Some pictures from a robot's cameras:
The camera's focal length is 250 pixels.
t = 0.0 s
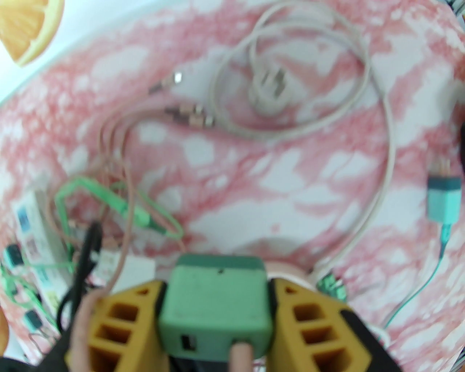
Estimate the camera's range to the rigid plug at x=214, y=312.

0.068 m

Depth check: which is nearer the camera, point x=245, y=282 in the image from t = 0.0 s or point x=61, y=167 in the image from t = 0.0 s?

Point x=245, y=282 in the image from t = 0.0 s

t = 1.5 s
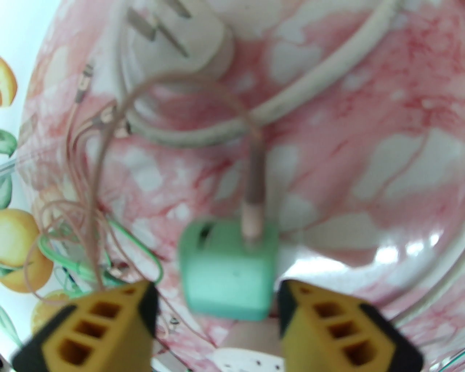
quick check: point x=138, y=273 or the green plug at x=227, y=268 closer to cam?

The green plug at x=227, y=268

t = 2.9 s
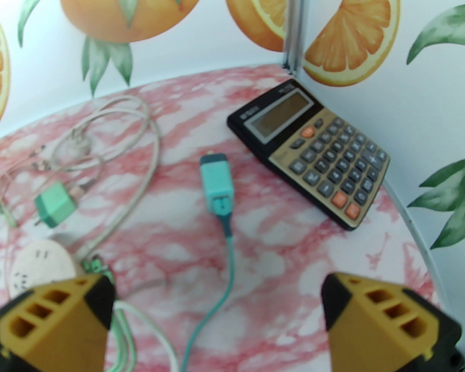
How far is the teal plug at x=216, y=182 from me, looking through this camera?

0.217 m

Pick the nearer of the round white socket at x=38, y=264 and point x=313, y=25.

The round white socket at x=38, y=264

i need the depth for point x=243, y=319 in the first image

0.065 m

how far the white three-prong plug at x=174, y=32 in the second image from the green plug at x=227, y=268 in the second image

0.104 m

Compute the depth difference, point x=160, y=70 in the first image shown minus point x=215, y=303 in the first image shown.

0.164 m

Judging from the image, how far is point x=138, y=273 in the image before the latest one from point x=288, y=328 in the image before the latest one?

0.166 m

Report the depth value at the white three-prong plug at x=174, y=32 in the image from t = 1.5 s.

0.095 m

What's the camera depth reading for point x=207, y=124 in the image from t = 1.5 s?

0.105 m

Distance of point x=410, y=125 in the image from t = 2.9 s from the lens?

0.243 m

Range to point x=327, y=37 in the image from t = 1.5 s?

0.065 m

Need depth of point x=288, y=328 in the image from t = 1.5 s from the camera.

0.074 m

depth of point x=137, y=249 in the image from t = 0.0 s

0.241 m

